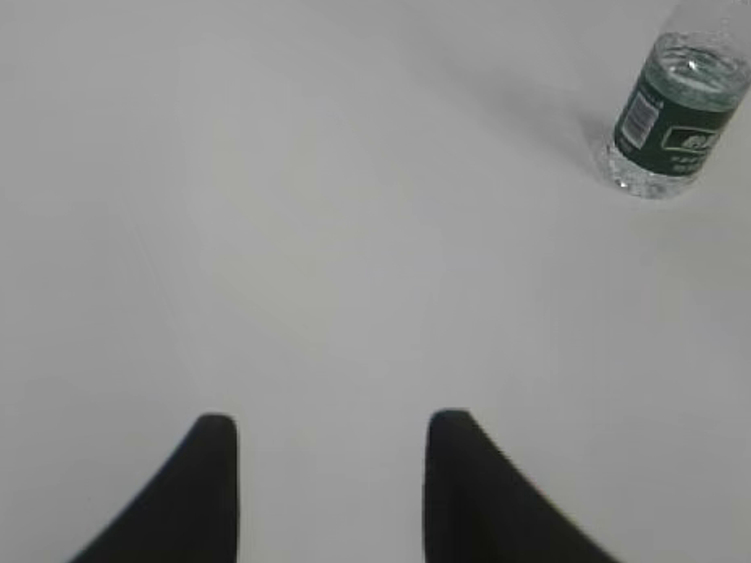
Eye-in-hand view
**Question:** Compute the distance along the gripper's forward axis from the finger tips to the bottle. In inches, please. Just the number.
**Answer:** 14.2

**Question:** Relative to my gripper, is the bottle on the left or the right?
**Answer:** right

